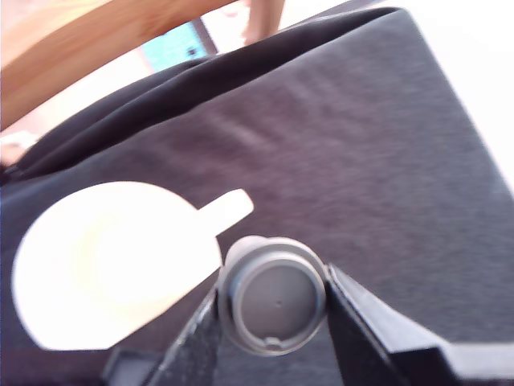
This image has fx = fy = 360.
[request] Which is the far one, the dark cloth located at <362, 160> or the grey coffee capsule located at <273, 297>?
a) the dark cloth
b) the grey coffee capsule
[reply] a
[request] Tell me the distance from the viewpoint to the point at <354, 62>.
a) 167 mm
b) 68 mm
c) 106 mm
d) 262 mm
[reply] d
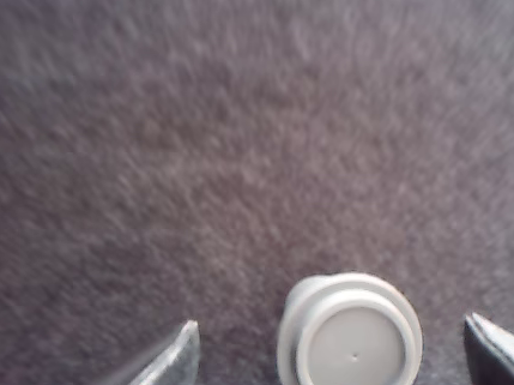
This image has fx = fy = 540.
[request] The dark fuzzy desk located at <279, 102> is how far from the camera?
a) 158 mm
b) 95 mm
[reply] a
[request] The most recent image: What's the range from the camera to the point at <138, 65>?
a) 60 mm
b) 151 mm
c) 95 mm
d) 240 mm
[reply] b
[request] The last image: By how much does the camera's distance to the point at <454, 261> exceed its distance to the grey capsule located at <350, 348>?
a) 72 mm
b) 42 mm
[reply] b
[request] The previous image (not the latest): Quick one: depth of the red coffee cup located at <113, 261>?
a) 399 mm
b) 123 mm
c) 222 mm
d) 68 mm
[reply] c
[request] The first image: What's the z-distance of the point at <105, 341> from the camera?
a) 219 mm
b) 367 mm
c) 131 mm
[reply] a
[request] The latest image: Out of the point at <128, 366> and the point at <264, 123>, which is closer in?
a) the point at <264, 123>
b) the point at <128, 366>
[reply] b
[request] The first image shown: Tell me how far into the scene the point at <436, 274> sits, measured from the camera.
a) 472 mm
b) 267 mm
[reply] b
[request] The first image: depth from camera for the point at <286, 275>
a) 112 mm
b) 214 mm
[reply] a
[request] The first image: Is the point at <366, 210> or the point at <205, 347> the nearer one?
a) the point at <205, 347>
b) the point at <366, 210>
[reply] a
